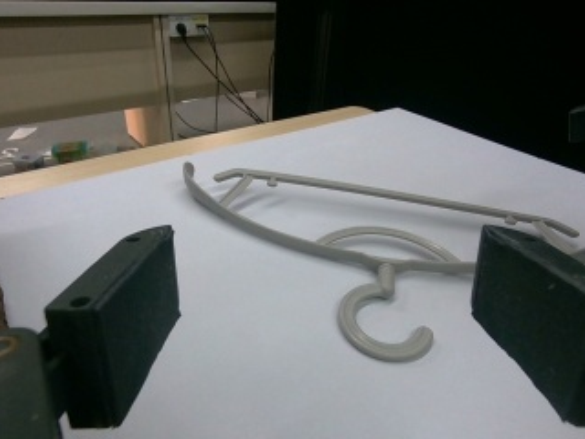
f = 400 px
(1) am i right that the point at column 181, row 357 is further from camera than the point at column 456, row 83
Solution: No
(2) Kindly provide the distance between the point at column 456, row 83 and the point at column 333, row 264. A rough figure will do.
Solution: Best guess: 96 centimeters.
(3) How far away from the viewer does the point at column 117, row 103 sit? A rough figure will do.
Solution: I'd say 161 centimeters.
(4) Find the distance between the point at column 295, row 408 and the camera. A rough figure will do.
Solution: 22 centimeters from the camera.
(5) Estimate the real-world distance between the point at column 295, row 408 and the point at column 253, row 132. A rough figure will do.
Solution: About 47 centimeters.
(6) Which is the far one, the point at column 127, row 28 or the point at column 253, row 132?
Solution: The point at column 127, row 28 sits farther back.
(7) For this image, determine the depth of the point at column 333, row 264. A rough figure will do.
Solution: 33 centimeters.
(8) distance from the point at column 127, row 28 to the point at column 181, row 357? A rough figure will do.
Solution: Around 158 centimeters, point to point.
